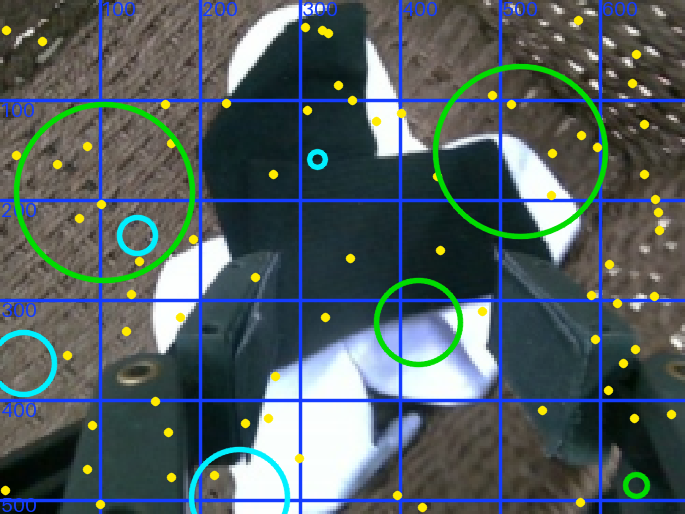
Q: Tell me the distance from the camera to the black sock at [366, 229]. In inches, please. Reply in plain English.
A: I'd estimate 7.8 inches.
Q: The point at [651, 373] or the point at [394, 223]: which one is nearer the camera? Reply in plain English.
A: The point at [651, 373] sits closer.
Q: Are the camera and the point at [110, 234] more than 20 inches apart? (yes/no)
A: no
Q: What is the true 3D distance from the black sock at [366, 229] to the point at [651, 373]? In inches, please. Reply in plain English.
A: I'd say 5.5 inches.
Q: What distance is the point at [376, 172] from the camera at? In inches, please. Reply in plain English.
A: 7.9 inches, roughly.
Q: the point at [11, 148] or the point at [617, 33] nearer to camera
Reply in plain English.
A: It looks like the point at [617, 33] is nearer.
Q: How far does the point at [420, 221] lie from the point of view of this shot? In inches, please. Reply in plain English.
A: Maybe 7.8 inches.
